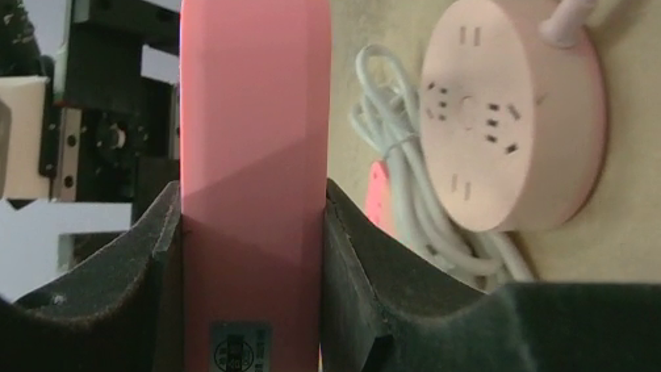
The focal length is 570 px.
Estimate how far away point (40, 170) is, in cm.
27.5
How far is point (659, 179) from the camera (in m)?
0.18
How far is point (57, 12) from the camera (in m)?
0.73
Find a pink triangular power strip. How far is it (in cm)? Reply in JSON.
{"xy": [254, 109], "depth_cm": 11.5}
